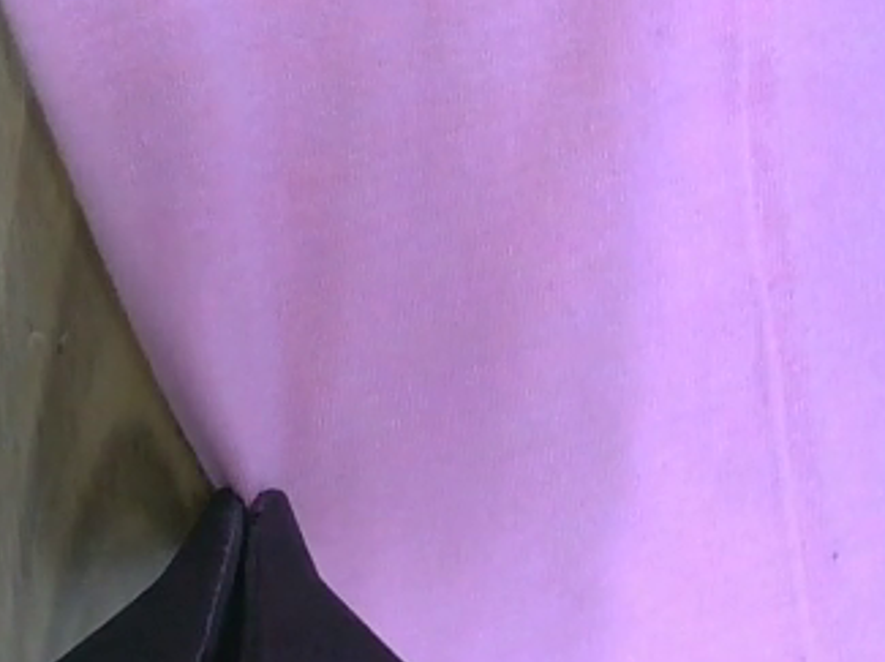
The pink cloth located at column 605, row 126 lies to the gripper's right.
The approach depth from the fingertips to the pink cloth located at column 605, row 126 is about 34 mm.
